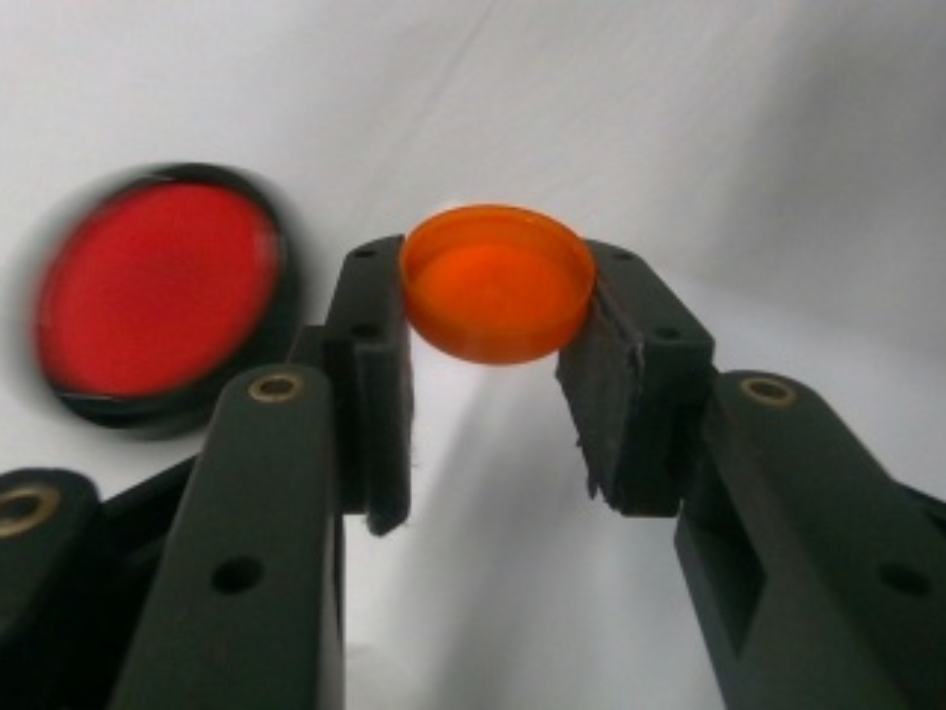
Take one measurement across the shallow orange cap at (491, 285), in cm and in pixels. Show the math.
True size ~ 2.6 cm
Endpoints: (403, 285), (592, 285)
Size in the image = 592 - 403 = 189 px
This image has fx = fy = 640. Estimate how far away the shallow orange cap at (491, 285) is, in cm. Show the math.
Depth = focal length * true size / size in the image = 640 * 2.6 / 189 = 8.8 cm
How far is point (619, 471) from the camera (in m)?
0.085
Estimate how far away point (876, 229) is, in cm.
13.8
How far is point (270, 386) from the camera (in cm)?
7.7
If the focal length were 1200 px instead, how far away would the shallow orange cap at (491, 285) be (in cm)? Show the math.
Depth = focal length * true size / size in the image = 1200 * 2.6 / 189 = 16.5 cm
